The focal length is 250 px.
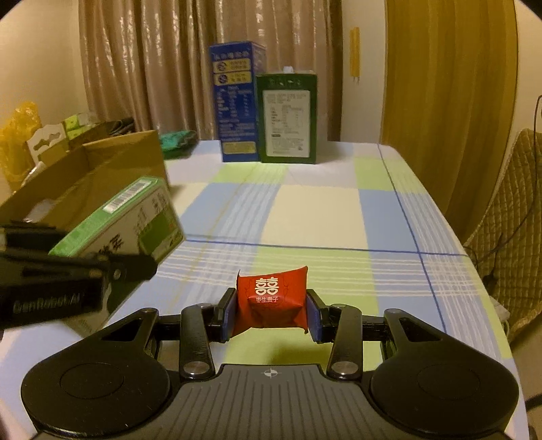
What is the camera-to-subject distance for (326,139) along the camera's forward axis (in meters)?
1.43

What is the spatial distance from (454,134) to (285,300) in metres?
0.80

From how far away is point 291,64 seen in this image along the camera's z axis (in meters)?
1.21

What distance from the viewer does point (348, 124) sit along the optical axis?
1.17m

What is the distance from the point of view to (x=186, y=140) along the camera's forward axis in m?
0.64

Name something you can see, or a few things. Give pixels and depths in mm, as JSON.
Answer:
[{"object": "shorter dark green carton", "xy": [288, 118], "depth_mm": 491}, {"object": "small red foil-wrapped candy", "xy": [271, 298], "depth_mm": 132}, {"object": "tall blue printed carton", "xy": [234, 101], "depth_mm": 488}]

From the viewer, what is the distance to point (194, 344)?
0.07m

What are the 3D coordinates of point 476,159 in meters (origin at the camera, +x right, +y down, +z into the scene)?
(0.693, -0.250, 0.613)

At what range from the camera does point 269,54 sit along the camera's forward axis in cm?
118.2

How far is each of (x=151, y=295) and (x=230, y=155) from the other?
394 mm

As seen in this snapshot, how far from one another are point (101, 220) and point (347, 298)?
243mm

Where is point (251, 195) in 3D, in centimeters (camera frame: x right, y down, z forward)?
(-3.3, -7.0, 45.0)

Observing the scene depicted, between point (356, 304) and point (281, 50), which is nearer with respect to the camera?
point (356, 304)

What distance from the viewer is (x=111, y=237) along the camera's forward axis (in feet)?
0.44

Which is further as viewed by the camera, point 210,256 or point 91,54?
point 91,54

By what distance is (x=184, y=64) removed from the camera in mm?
1250

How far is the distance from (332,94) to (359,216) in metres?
1.19

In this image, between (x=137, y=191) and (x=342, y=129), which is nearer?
(x=137, y=191)
